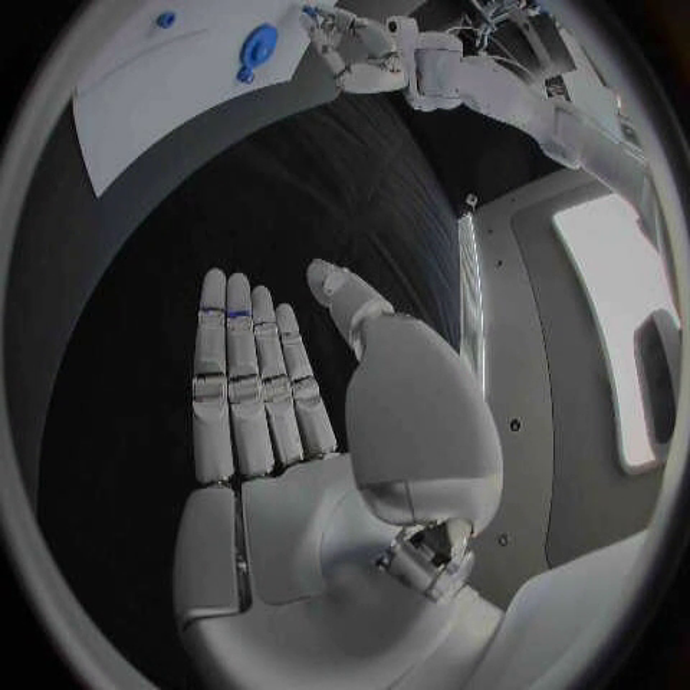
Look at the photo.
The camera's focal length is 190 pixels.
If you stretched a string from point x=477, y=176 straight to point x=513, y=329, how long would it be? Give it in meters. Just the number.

1.84

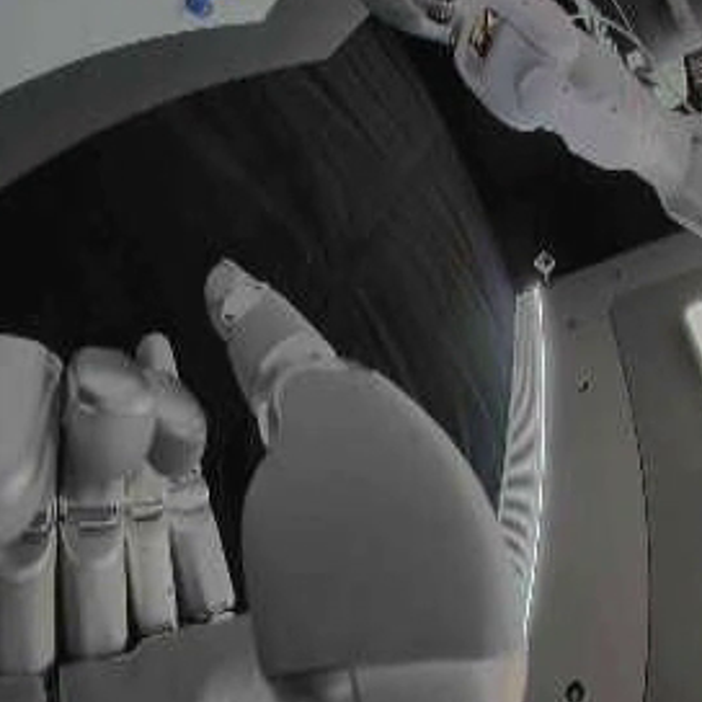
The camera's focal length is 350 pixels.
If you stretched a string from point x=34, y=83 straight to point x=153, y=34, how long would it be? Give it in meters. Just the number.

0.12

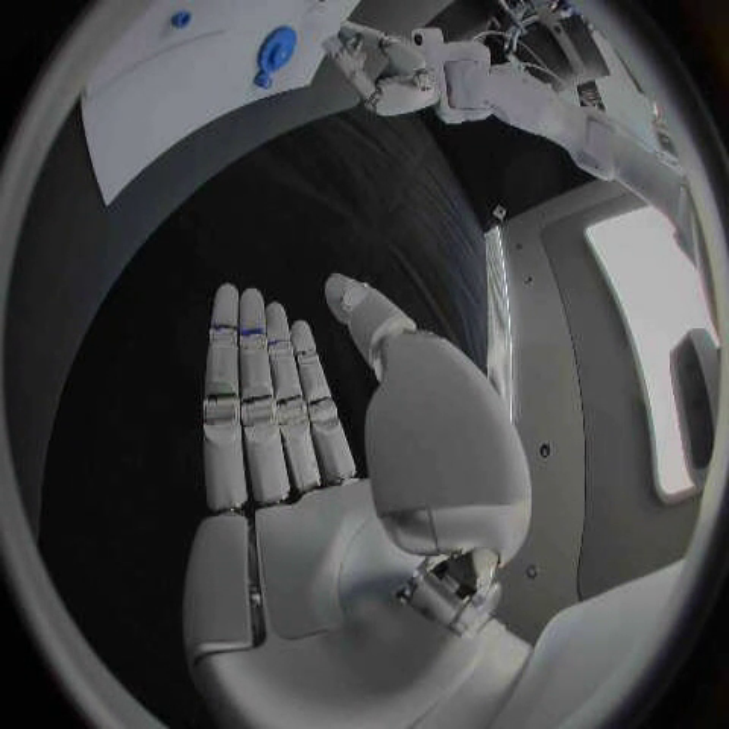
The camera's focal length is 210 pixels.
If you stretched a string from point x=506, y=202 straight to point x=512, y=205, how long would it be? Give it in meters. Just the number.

0.10

